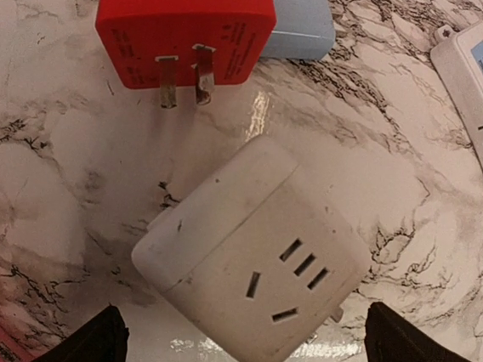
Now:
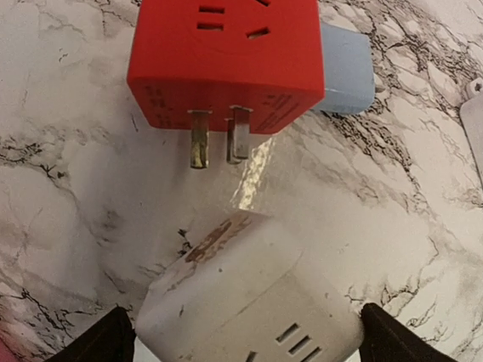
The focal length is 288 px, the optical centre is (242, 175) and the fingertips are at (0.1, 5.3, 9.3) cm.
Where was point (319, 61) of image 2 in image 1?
out of view
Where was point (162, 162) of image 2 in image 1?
[138, 120]
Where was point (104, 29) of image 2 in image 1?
[77, 11]
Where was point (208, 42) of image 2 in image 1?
out of view
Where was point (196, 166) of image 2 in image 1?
[165, 105]
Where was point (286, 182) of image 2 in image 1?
[261, 127]
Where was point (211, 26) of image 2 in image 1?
out of view
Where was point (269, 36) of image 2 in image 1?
out of view
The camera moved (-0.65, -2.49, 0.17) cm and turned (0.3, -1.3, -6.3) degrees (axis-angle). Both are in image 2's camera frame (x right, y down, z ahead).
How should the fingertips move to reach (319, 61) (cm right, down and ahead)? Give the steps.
In image 1: out of view, so can't triangulate
Depth: about 8.2 cm
Right of the camera: about 2.4 cm
Down from the camera: about -3.5 cm
From the fingertips = (right, down, depth) - fingertips = (2.4, -3.5, 8.2) - (0.1, 5.3, 9.3) = (2.3, -8.8, -1.1) cm
Between the fingers? no
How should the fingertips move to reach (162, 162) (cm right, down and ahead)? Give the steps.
In image 1: (138, 120)
Lens distortion: small
With the camera's turn undone = (138, 120) rotated by (-0.3, 1.3, 6.3) degrees = (152, 111)
Parallax in y = 111 - 162 = -51 px
Pixels from centre = 111 - 175 = -64 px
Depth = (focal length * move down - pixels from centre * move ahead) / parallax = (288 * (-2.49) - (-64) * 0.17) / (-51) = (-717.12 - (-10.88)) / (-51) = -706.24 / (-51) = 13.8 cm
Right of the camera = (x - centre x) * depth / focal length = (162 - 242) * 13.8 / 288 = -3.8 cm
Down from the camera = (y - centre y) * depth / focal length = (162 - 175) * 13.8 / 288 = -0.6 cm
From the fingertips = (right, down, depth) - fingertips = (-3.8, -0.6, 13.8) - (0.1, 5.3, 9.3) = (-3.9, -5.9, 4.5) cm
Between the fingers? no
